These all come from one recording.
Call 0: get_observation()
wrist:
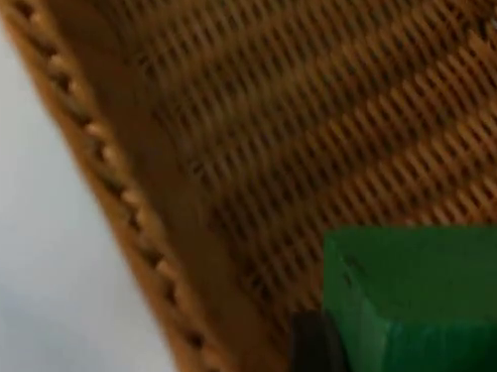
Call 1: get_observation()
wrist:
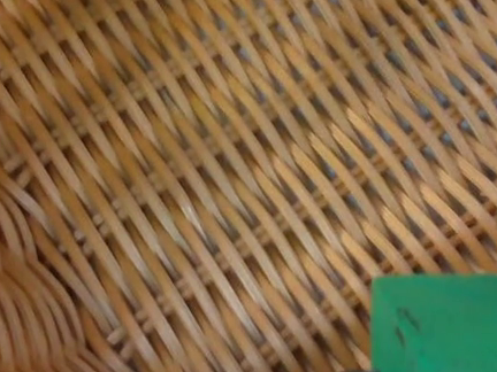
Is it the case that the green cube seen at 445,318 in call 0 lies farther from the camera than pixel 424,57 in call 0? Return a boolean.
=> false
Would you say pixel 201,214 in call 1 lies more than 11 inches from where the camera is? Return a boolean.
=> false
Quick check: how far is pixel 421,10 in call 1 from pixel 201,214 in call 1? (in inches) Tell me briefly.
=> Looks like 3.0 inches.
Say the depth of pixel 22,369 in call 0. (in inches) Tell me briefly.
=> The camera is 8.7 inches from pixel 22,369 in call 0.
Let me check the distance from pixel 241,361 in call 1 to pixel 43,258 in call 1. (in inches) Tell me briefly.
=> 2.0 inches
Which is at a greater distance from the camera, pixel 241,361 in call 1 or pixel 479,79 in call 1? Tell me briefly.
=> Probably pixel 479,79 in call 1.
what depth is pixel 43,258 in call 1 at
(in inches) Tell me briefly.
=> Roughly 6.2 inches.
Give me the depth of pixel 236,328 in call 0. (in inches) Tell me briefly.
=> I'd estimate 7.4 inches.
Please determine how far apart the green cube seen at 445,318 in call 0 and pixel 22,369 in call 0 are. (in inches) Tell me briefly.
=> Estimated: 7.2 inches.
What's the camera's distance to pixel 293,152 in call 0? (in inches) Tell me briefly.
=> Depth: 9.1 inches.
